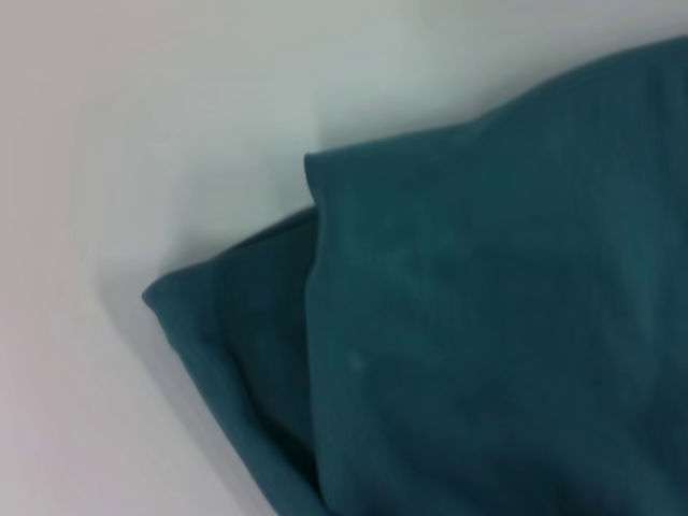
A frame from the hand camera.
**Question:** At which pixel can you see the darker underlayer, and how far away, in centimetres? Write 'can't see it' for anything that's not in the picture.
**Answer:** (238, 324), 20cm

**Question:** Need depth of the spot at (441, 491) from the camera. Roughly is fine.
**Answer:** 19cm

